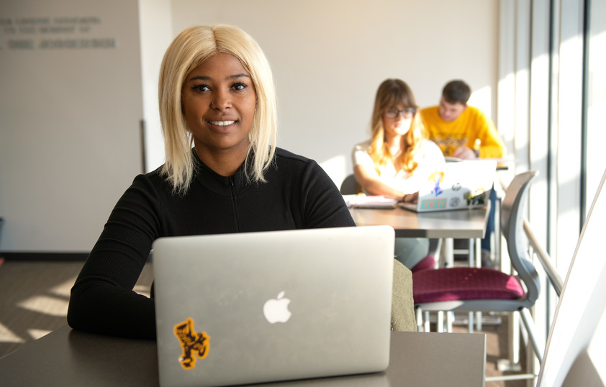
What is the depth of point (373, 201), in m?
2.89
